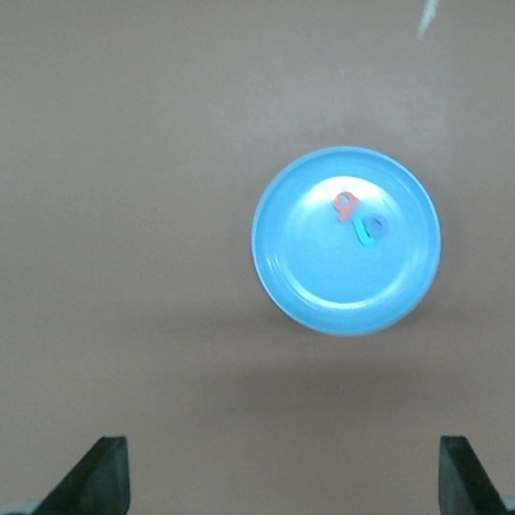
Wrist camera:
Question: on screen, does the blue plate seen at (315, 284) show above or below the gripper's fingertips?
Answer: In the photo, the blue plate seen at (315, 284) is above the gripper's fingertips.

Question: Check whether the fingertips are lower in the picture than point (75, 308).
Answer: Yes.

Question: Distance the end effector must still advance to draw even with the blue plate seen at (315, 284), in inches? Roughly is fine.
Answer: 16in ahead.

